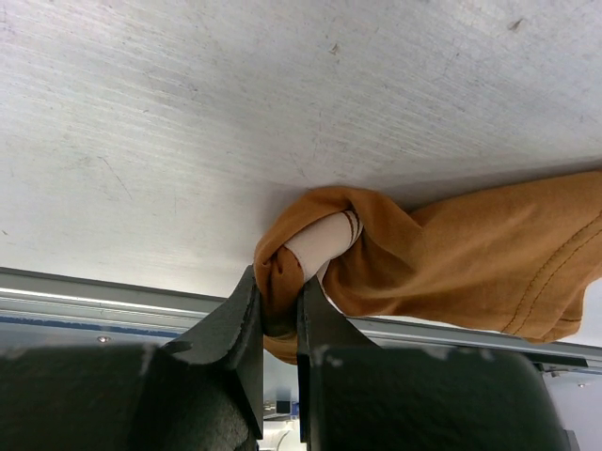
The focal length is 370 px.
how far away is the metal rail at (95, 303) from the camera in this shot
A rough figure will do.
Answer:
0.23 metres
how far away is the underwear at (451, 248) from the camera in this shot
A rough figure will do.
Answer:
0.14 metres
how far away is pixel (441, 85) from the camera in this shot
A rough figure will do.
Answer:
0.09 metres
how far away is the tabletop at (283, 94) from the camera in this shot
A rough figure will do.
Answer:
0.10 metres
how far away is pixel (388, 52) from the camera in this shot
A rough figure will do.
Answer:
0.09 metres
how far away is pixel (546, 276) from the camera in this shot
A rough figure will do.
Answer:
0.15 metres
